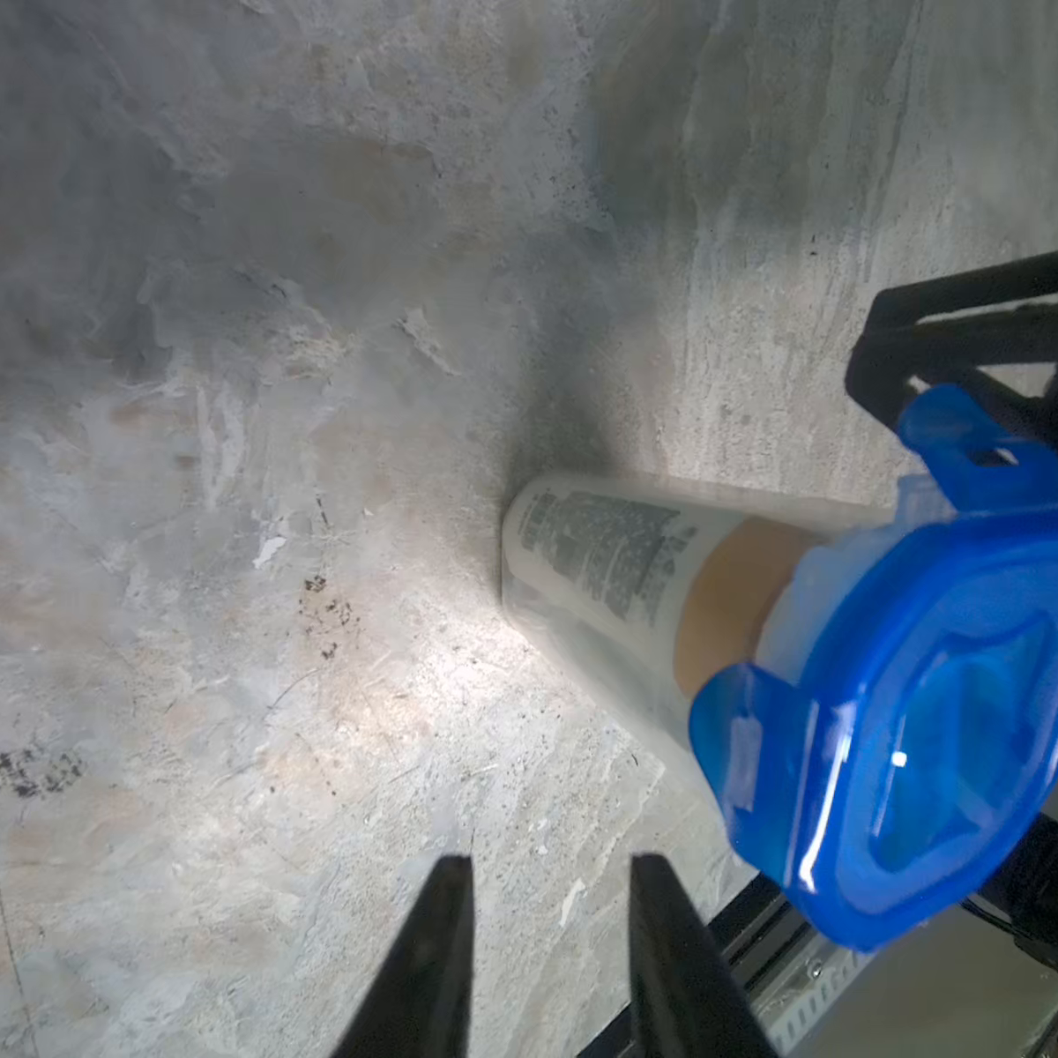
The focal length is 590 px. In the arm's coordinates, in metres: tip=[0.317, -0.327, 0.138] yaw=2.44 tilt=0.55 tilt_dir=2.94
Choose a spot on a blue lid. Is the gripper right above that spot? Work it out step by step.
Blue lid: at (880, 769)
Where the gripper would land: (371, 624)
Error right in the image ≈ 0.057 m
Error up in the image ≈ 0.010 m (as if seen from straight overhead; perspective puts the point's pixel below the landing spot)
Image right, in the arm's axes = (cos(yaw), sin(yaw)) = (cos(2.44), sin(2.44)) = (-0.764, 0.645)
Image up, in the arm's axes = (-sin(yaw), cos(yaw)) = (-0.645, -0.764)
Move = error right × image right + error up × image up = 0.057 × (-0.764, 0.645) + 0.010 × (-0.645, -0.764) = (-0.050, 0.029) m
Target = tip + move = (0.317, -0.327) + (-0.050, 0.029) = (0.267, -0.298) m
Length of the move = √((-0.050)² + 0.029²) = 0.058 m
Lined up (within 0.02 m)? 0.058 ≥ 0.02, so no
